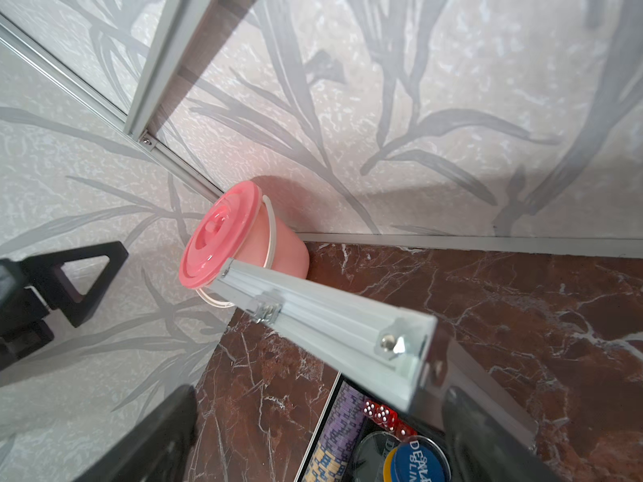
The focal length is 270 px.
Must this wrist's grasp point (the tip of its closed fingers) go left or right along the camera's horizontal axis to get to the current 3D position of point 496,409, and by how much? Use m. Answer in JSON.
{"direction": "right", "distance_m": 0.097}

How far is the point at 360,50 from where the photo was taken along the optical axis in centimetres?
25.1

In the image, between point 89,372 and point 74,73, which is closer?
point 74,73

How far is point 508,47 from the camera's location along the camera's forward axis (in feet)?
0.66

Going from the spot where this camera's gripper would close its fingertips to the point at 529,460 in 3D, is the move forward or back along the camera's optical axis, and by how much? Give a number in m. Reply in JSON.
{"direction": "back", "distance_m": 0.032}

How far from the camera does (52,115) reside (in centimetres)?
51.1

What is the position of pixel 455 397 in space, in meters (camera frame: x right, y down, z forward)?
(0.043, 0.047, 0.087)

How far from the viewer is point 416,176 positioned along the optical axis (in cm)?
35.3

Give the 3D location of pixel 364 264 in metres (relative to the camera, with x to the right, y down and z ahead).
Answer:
(0.074, 0.038, 0.474)

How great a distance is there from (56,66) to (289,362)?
2.190ft

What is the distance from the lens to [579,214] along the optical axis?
0.945 ft

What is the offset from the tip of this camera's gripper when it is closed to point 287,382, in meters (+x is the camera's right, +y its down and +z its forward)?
(-0.057, 0.171, 0.356)

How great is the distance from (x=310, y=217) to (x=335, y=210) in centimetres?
9.5

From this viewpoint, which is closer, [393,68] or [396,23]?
[396,23]

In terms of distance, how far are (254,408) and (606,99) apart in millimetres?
559

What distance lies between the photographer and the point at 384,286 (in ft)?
1.39

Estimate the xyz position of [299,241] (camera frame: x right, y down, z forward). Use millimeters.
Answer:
(-45, 1, 556)

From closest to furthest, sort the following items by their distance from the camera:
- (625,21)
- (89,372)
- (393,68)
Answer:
(625,21)
(393,68)
(89,372)

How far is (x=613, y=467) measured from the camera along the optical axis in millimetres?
206

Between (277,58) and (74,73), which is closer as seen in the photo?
(277,58)

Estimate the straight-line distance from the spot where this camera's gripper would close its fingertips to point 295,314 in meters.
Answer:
0.06

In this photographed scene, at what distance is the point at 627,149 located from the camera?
22.2 centimetres

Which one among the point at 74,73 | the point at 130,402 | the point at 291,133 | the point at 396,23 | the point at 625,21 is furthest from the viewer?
the point at 130,402

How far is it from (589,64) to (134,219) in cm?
74.1

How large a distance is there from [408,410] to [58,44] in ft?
2.33

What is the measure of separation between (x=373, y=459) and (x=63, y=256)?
1.147 feet

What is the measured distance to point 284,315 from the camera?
0.519 ft
